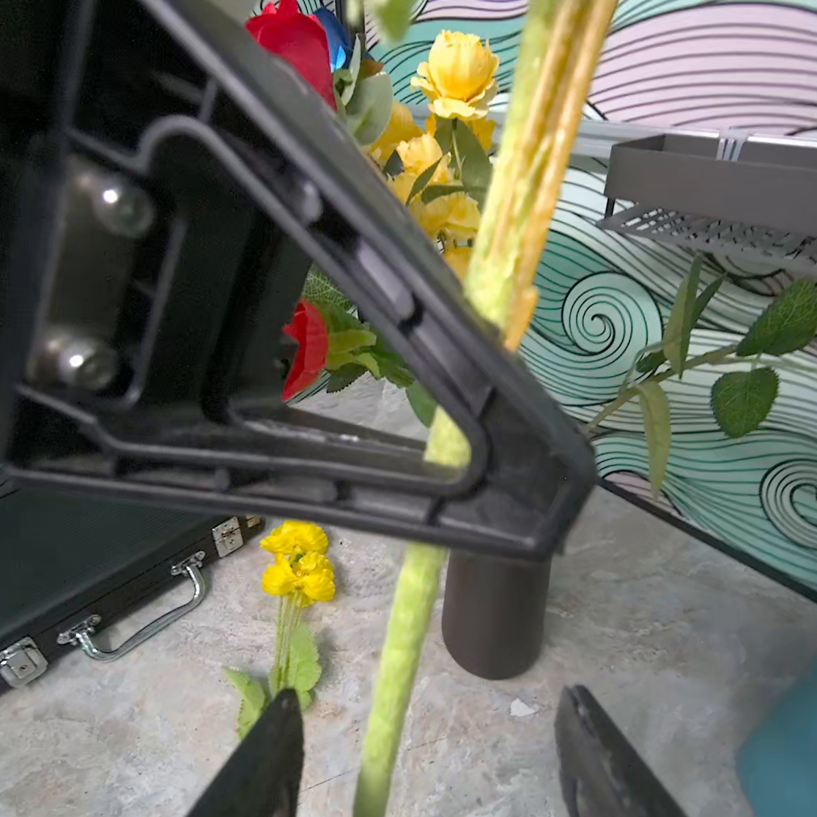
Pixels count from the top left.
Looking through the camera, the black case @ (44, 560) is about 47.7 cm away.
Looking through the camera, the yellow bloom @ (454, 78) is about 31.3 cm away.
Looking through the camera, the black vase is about 43.4 cm away.
